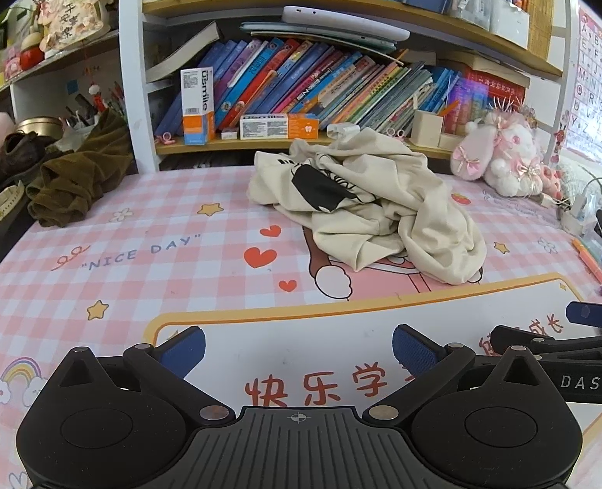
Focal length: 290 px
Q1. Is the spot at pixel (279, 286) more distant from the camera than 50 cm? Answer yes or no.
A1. no

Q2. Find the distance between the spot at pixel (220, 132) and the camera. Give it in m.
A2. ~0.539 m

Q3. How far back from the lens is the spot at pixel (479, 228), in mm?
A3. ~365 mm

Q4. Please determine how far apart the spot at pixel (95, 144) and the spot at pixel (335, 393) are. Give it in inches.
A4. ~21.3 in

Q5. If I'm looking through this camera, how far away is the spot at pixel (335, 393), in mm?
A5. ~179 mm

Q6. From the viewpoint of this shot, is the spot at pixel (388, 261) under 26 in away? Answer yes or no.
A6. yes

